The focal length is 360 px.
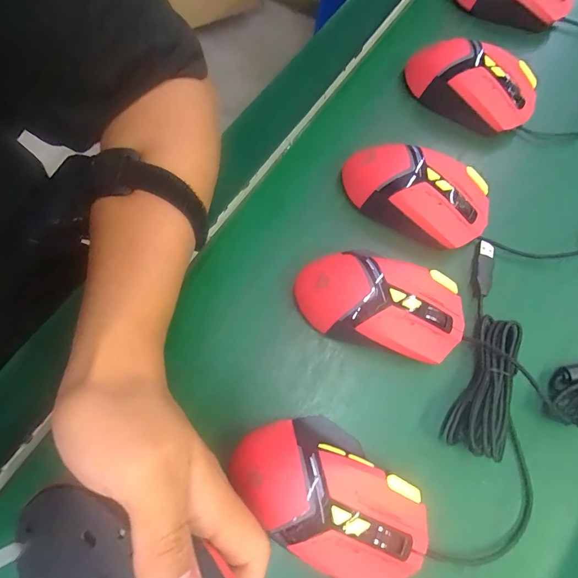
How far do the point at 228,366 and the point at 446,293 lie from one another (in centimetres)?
16.7

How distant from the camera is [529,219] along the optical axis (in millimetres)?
409

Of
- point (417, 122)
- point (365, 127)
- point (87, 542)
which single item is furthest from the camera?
point (365, 127)

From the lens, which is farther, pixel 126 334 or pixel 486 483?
pixel 486 483

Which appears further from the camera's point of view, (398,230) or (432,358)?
(398,230)

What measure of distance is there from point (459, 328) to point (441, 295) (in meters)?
0.028

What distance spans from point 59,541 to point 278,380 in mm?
147

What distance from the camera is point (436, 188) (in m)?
0.280

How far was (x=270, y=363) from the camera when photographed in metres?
0.269

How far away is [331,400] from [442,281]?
11.7 cm

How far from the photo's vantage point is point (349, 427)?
25.5 centimetres

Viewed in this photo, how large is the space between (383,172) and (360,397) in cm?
17.4

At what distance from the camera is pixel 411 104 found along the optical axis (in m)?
0.374

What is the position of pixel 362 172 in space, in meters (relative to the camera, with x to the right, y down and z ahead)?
(0.060, -0.095, 0.297)

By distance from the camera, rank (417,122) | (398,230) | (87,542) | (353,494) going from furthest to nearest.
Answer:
(417,122) > (398,230) > (353,494) > (87,542)

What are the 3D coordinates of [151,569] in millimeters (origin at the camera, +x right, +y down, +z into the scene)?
(-53, 107, 138)

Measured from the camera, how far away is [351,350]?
0.270 metres

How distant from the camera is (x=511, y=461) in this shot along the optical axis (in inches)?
9.80

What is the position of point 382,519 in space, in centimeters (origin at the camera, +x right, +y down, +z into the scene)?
(5.3, 13.1, 20.6)

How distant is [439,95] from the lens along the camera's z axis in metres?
0.344

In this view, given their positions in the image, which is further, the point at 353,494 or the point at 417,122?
the point at 417,122

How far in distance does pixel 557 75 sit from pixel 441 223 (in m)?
0.335

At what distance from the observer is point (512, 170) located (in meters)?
0.368
